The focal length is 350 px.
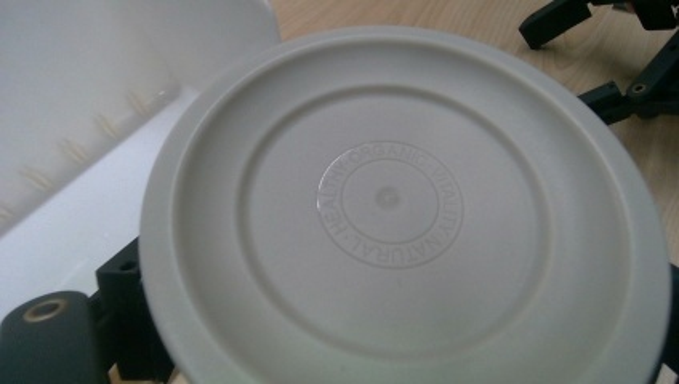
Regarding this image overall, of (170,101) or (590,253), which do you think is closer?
(590,253)

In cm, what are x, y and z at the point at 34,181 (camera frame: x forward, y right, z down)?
(20.4, -18.0, -0.6)

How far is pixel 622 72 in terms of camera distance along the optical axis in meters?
0.244

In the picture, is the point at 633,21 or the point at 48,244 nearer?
the point at 48,244

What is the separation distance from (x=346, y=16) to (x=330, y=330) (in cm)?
30.2

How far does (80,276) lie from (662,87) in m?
0.310

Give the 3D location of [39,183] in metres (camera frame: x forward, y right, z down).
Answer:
(0.205, -0.179, -0.005)

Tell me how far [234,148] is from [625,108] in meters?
0.201

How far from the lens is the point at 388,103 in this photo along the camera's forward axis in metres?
0.092

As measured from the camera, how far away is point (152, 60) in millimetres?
235

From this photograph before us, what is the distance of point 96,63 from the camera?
0.684 ft

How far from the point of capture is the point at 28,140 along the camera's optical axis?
19.5cm

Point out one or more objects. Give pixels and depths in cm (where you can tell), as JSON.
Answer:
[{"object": "white tub", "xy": [96, 96], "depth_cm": 21.7}, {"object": "round grey lid", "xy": [405, 208]}]

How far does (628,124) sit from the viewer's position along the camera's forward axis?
8.54 inches

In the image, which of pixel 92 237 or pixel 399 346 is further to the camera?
pixel 92 237

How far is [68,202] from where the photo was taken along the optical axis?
0.208 metres

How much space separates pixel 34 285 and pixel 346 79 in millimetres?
201

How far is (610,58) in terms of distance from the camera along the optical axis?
9.96 inches
